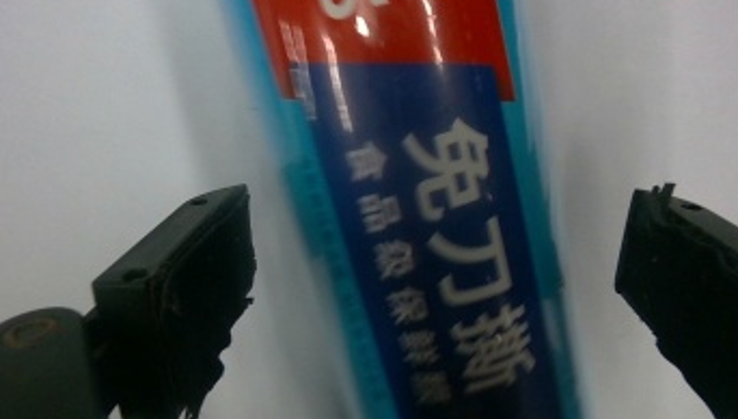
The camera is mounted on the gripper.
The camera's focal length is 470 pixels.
Can you estimate how far the spot at pixel column 91, row 335 is from the spot at pixel column 102, row 31? (Unit: millimeters)

90 millimetres

The spot at pixel column 91, row 335 or the spot at pixel column 199, row 89, which one's closer?

the spot at pixel column 91, row 335

Calculate the distance from the spot at pixel column 210, row 370 to the spot at pixel column 523, row 359. (Unit: millimeters)

58 millimetres

